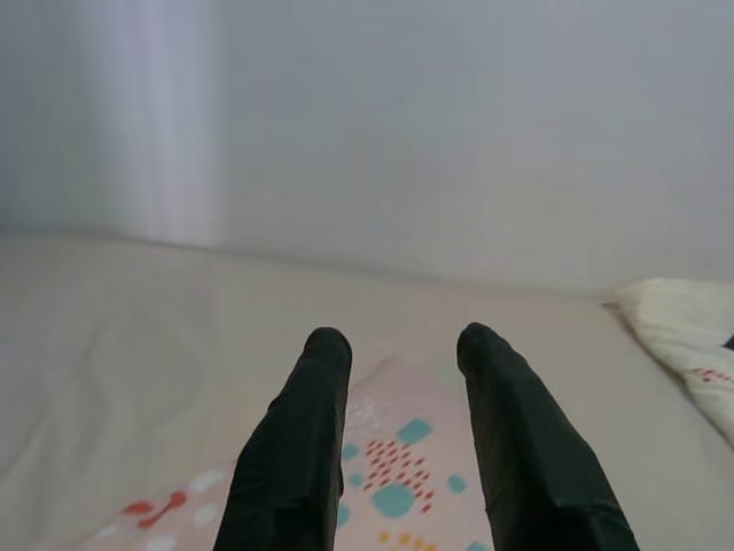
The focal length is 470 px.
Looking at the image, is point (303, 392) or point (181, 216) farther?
point (181, 216)

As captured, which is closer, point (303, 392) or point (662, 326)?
point (303, 392)

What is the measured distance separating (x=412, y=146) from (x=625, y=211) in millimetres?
418

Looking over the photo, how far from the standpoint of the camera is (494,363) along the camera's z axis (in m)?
0.088

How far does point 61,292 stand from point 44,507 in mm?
413

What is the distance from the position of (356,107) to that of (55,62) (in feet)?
1.685

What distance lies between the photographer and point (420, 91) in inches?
30.97

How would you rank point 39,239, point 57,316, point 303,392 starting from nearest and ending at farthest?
point 303,392, point 57,316, point 39,239

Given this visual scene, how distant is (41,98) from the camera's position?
816mm

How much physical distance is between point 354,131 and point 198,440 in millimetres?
545

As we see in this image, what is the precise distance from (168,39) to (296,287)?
0.463 m

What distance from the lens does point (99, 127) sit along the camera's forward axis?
2.733 feet

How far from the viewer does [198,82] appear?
31.34 inches

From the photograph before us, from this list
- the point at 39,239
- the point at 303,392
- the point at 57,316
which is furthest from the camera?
the point at 39,239

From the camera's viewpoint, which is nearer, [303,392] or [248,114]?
[303,392]

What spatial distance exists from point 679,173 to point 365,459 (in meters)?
0.791

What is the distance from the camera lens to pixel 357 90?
79.0cm

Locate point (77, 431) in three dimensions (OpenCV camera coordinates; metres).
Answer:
(-0.350, 0.187, 0.557)

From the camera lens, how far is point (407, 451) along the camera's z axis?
39.8 centimetres

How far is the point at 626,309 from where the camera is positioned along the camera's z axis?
88.2cm

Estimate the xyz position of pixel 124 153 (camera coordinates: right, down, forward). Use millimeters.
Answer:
(-449, -219, 851)

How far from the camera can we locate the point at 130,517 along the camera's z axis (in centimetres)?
35.4

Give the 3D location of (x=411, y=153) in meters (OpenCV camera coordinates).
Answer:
(0.069, -0.213, 0.830)
